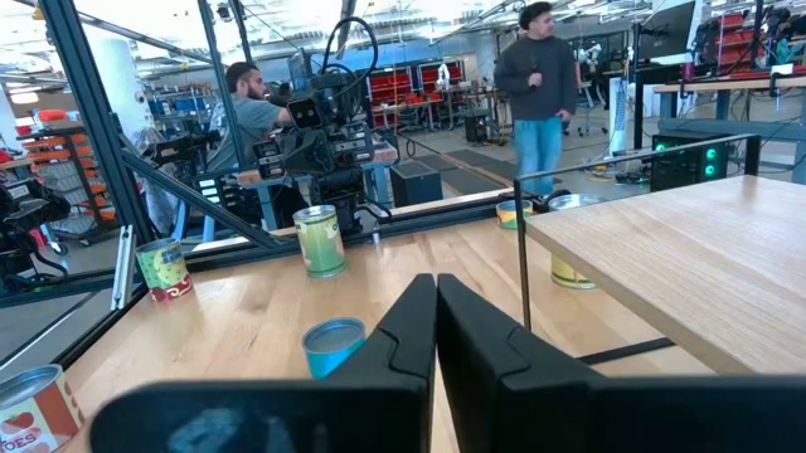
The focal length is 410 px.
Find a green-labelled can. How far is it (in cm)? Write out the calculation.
Pixel: (317, 233)
Endpoints: (313, 206), (326, 277)
Apparent size = √((326 - 313)² + (277 - 206)²) = 72 px
Actual size ≈ 11.3 cm
Depth = focal length × actual size / apparent size = 410 × 11.3 / 72 = 64.3 cm
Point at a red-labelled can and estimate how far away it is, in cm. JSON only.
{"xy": [40, 413], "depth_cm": 35.3}
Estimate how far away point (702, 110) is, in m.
3.612
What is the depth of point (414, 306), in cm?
8.2
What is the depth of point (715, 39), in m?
3.333
